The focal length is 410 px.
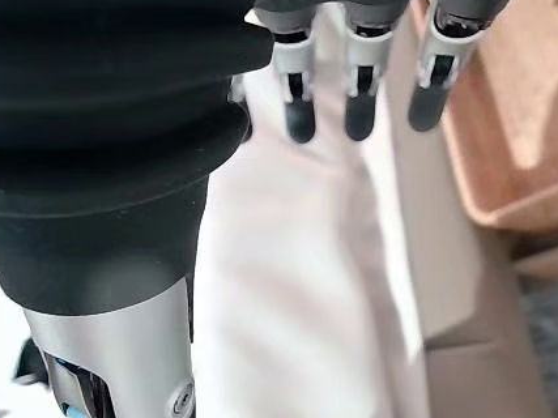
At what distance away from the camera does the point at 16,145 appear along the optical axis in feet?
0.176

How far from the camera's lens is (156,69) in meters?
0.052

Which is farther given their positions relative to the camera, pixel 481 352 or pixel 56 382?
pixel 481 352

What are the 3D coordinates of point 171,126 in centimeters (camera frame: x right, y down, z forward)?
(-1.5, -1.2, 6.0)

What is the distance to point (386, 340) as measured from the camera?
1.255 ft

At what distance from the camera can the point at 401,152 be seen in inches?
18.71

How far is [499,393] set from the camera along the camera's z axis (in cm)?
34.6

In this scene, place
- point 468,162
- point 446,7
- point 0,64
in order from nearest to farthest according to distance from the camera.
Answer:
point 0,64, point 446,7, point 468,162

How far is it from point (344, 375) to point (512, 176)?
1.069ft

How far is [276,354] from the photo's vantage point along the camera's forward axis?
1.104ft

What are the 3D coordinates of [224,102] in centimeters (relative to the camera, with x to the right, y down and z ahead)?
(-0.9, -1.7, 6.8)

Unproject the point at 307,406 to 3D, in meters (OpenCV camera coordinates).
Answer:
(0.024, 0.160, 0.324)

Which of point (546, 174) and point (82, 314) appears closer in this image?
point (82, 314)

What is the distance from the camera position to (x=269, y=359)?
13.18 inches

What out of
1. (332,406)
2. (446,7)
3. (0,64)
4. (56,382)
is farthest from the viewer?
(332,406)

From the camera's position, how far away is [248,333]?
0.344 m

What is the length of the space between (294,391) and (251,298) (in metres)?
0.085

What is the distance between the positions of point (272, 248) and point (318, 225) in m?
0.055

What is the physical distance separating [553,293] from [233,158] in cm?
45.4

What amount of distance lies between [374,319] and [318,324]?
0.067 meters

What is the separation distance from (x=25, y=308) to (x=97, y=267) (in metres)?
0.017

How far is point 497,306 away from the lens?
38.9 cm
